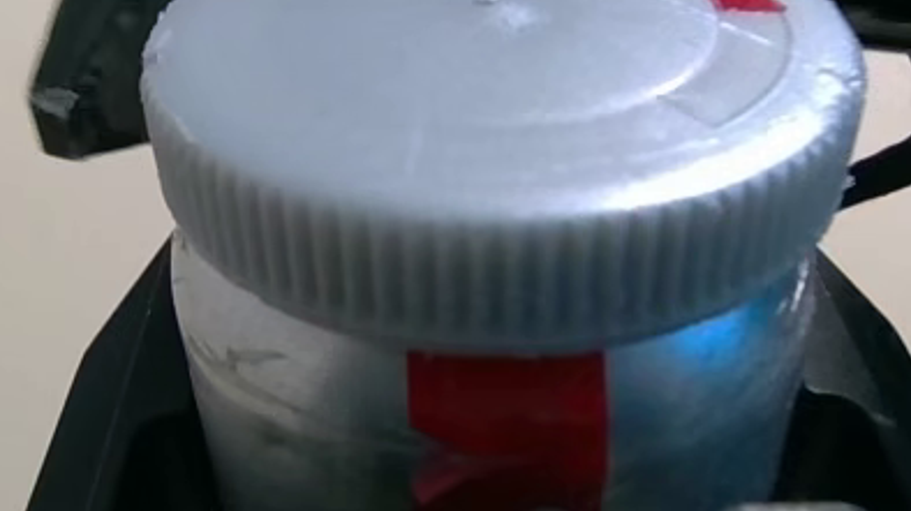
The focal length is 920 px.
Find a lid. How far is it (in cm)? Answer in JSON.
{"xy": [477, 126], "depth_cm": 7.0}
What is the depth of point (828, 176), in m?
0.070
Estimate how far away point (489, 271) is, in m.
0.063
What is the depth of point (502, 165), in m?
0.066
